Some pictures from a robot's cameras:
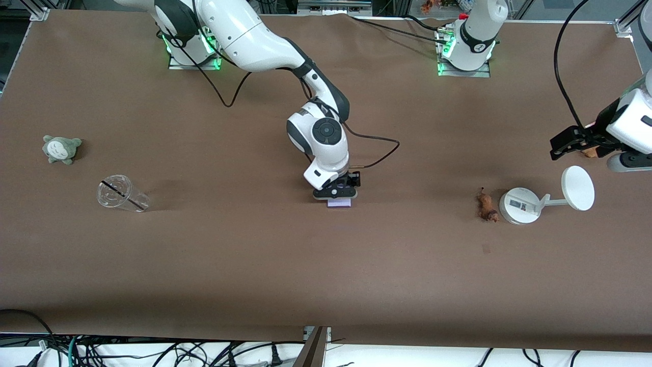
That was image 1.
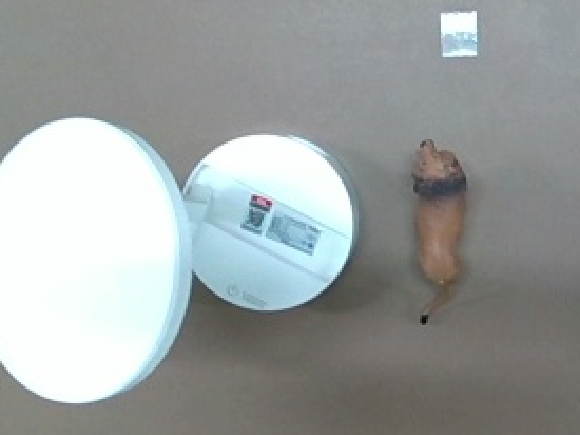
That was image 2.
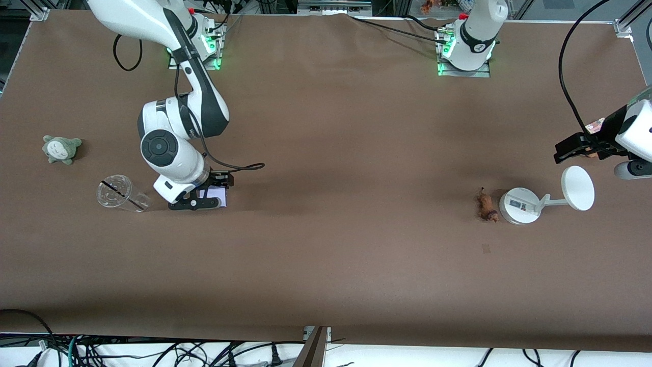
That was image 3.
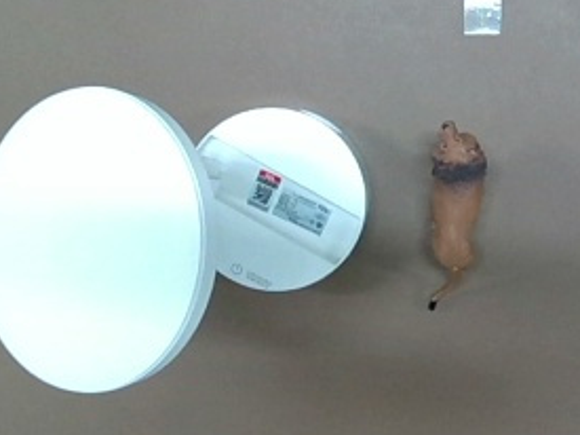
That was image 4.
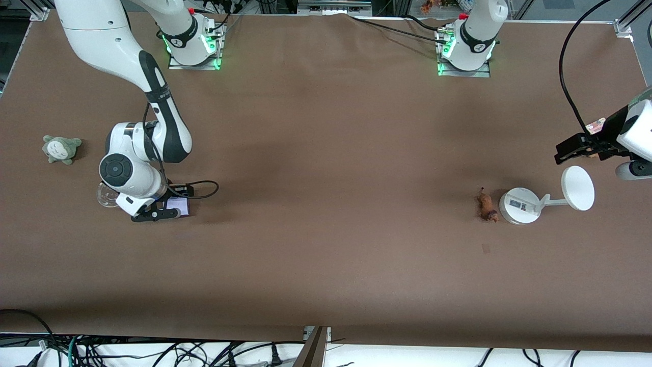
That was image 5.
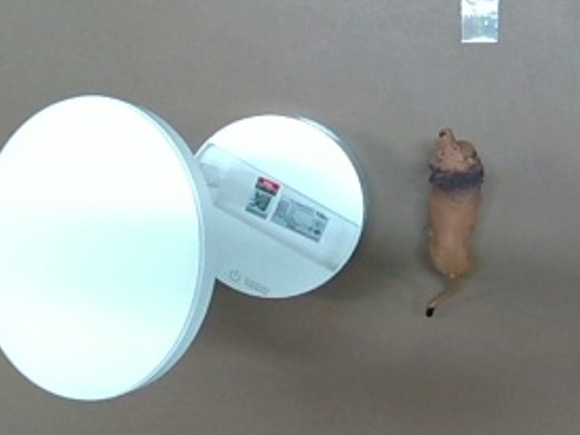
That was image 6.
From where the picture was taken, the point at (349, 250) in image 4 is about five hundred twenty-one millimetres away.
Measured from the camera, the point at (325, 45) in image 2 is five hundred fifty-six millimetres away.
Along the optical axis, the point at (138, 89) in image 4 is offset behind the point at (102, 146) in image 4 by two hundred thirty-seven millimetres.
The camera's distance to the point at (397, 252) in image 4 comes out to five hundred forty-nine millimetres.
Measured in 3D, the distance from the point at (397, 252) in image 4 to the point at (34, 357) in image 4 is two hundred seventy-four millimetres.
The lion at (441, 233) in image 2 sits five hundred five millimetres from the camera.
